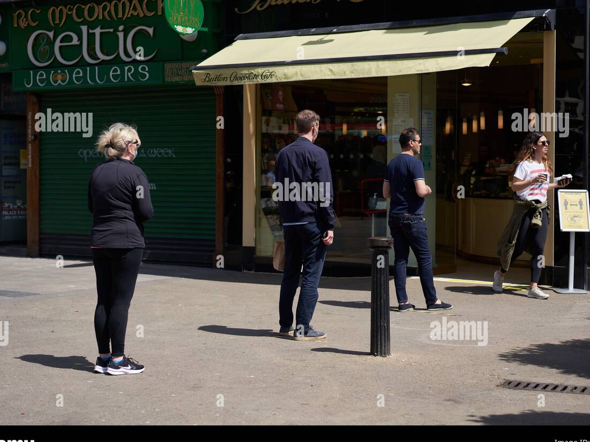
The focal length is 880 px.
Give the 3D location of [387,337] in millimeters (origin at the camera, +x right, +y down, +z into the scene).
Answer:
(748, 942, 7116)

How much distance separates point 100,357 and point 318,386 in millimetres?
1707

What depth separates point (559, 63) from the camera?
414 inches

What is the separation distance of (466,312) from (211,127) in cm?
565

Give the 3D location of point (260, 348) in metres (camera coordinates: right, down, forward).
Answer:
(-0.30, 1.09, 7.50)

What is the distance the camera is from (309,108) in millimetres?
12509

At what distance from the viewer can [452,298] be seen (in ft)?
33.4

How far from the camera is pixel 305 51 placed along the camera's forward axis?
11523 mm

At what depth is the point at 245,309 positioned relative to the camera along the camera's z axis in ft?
31.6

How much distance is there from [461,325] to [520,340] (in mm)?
748

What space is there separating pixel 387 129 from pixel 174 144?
3615 millimetres

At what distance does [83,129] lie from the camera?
14731mm

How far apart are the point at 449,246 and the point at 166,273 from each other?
410 cm

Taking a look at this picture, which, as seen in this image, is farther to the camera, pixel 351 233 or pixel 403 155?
pixel 351 233

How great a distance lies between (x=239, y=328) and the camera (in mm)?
8469

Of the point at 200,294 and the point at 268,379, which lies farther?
the point at 200,294

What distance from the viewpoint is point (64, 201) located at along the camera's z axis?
1496 cm

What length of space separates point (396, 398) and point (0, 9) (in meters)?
11.9

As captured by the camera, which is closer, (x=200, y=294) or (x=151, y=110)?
(x=200, y=294)

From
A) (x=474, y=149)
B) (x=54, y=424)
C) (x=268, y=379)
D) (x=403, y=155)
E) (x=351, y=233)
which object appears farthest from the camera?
(x=474, y=149)

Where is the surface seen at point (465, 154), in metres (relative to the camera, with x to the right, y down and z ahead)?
(2.85, -1.12, 14.71)

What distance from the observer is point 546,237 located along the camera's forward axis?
1056 cm

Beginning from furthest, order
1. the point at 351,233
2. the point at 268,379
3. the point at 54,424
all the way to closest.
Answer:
the point at 351,233, the point at 268,379, the point at 54,424
